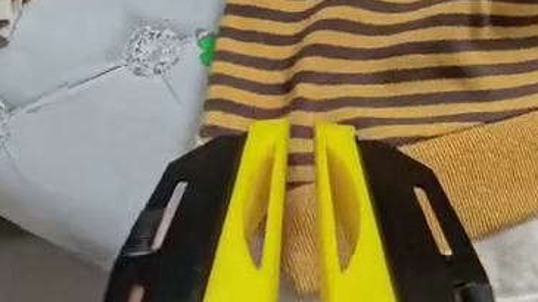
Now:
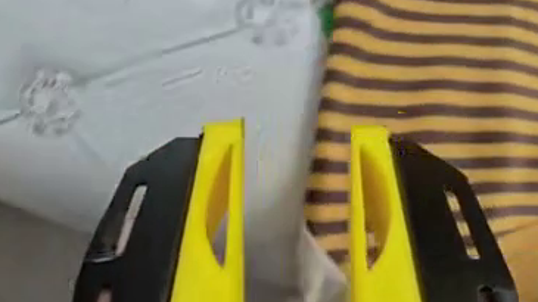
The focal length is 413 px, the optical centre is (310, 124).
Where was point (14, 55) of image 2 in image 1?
out of view
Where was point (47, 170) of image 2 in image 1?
out of view
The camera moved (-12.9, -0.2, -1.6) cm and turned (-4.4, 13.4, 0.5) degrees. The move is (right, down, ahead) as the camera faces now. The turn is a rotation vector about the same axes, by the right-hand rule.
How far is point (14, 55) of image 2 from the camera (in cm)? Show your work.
In image 1: out of view, so can't triangulate
Estimated depth ~ 19.2 cm
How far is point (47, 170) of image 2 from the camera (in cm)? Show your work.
In image 1: out of view, so can't triangulate
Estimated depth ~ 19.9 cm
